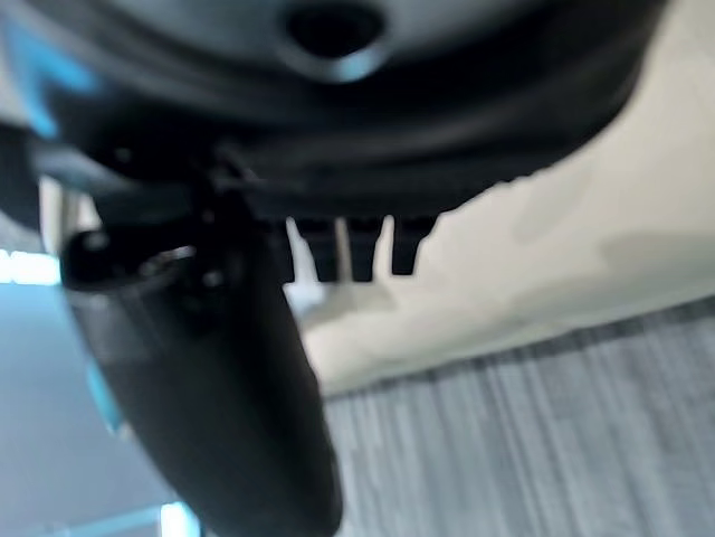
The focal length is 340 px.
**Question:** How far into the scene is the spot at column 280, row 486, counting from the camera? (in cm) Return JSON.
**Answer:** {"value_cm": 7.9}

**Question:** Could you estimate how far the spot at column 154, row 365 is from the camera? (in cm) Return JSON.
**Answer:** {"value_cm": 5.9}

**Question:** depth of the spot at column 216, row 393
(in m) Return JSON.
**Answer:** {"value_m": 0.064}

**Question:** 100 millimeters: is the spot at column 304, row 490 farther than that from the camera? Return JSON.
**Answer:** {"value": false}

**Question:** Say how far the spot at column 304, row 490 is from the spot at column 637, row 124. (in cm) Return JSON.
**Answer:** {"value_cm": 25.7}

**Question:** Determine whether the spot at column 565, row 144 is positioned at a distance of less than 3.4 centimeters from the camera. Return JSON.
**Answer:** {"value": false}

